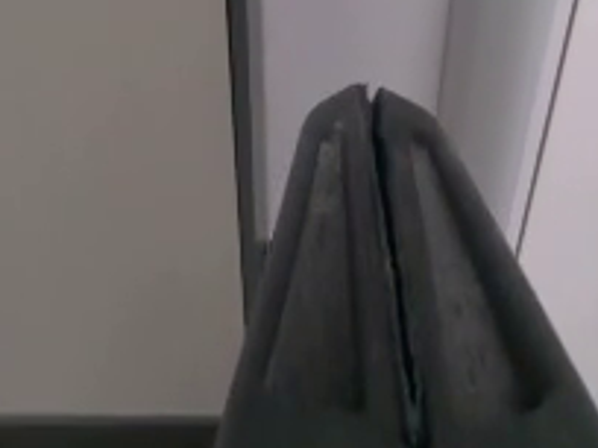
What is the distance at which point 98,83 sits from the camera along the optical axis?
2.026 ft

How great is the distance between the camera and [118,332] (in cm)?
80.7

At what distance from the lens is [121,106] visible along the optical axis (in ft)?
2.076

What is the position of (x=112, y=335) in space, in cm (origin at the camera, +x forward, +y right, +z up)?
(81.0, -15.6, -9.2)

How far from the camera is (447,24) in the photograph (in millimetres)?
932

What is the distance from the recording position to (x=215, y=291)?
0.773 metres

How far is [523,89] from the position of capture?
661 millimetres

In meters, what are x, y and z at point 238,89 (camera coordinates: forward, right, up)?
(0.628, -0.040, 0.089)

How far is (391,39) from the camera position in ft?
3.115

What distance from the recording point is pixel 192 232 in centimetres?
72.3

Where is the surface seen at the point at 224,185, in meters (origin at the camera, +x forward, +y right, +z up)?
(0.689, -0.054, 0.028)

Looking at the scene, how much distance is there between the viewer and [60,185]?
684mm
